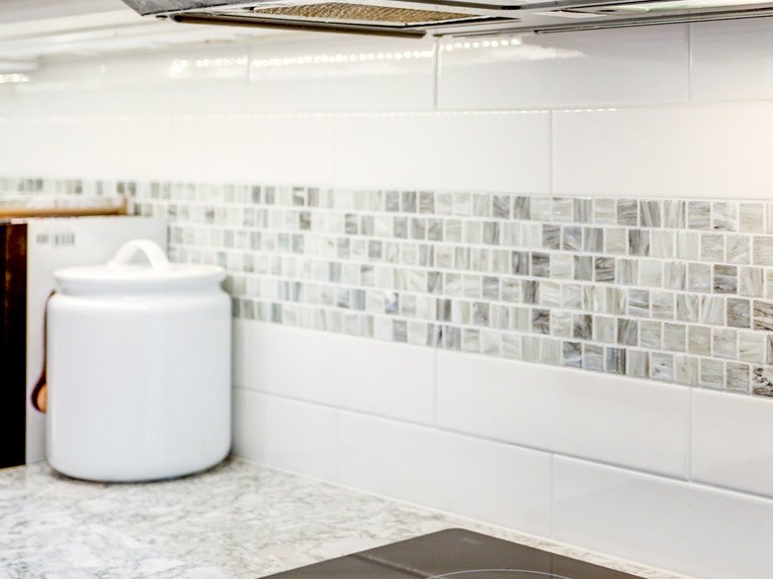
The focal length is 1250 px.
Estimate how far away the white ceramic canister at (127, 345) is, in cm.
135.7
